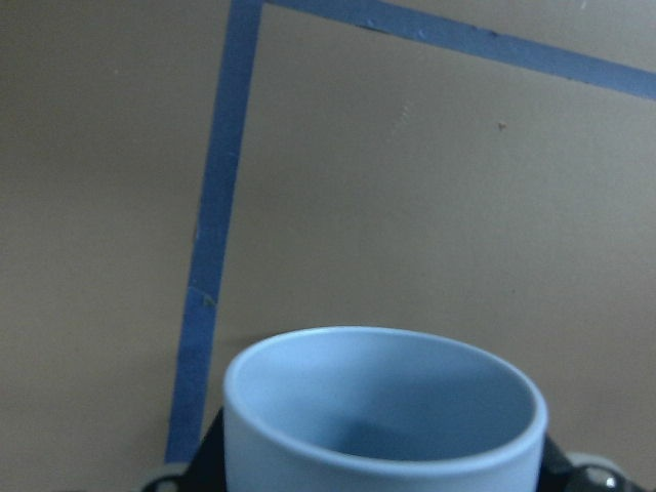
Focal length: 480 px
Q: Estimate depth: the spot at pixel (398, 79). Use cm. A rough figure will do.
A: 16 centimeters
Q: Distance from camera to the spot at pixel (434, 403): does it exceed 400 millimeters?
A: nope
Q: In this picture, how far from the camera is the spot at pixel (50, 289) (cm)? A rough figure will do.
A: 14 centimeters
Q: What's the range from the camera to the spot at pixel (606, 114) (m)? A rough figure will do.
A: 0.18 meters
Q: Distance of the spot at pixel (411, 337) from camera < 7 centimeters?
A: nope
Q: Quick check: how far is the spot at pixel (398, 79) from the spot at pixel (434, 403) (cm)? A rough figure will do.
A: 11 centimeters
